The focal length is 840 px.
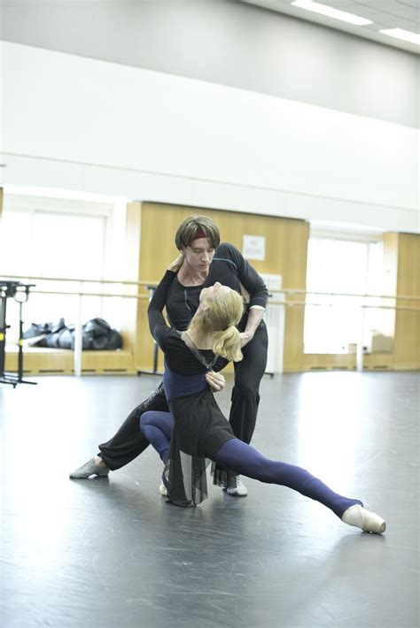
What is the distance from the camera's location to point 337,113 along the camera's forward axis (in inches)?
461

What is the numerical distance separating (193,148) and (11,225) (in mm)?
2417

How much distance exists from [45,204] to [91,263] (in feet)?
3.41

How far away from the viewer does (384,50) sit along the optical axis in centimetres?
1249

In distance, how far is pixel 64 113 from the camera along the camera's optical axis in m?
9.22

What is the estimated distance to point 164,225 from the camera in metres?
10.2

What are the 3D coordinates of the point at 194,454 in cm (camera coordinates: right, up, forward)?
(-6, -55, 330)

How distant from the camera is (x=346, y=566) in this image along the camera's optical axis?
2.73 metres

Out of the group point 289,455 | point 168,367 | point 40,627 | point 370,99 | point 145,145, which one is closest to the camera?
point 40,627

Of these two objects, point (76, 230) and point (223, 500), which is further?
point (76, 230)

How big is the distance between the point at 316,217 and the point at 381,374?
2330 mm

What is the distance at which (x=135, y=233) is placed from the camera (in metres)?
10.1

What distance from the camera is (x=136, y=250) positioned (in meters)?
10.1

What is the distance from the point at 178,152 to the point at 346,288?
14.6 ft

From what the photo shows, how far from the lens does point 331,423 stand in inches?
243

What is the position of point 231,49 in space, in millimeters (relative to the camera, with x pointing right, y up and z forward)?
(276, 3379, 10703)

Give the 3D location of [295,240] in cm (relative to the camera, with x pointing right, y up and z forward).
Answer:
(116, 101, 1145)

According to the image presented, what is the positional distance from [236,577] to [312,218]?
9.27m

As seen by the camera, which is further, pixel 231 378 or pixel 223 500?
pixel 231 378

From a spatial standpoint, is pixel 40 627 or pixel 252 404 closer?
pixel 40 627

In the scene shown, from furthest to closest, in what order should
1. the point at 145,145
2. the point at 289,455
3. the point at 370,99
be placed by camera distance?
the point at 370,99 > the point at 145,145 > the point at 289,455

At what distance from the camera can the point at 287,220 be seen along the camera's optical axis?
11344 millimetres

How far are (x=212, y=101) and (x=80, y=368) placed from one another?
3.71m
